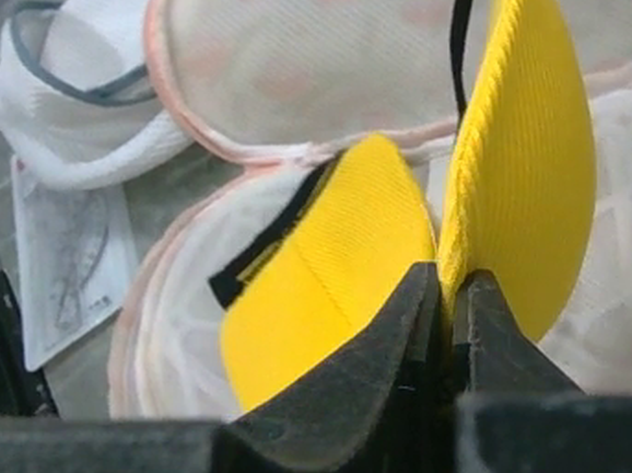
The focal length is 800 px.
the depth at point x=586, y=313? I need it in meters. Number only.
0.299
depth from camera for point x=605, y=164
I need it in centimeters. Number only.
30.9
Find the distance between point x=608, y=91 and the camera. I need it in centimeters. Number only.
31.6
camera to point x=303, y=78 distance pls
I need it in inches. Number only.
15.8
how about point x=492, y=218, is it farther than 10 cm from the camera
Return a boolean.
true
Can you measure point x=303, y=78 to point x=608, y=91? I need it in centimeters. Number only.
15.4
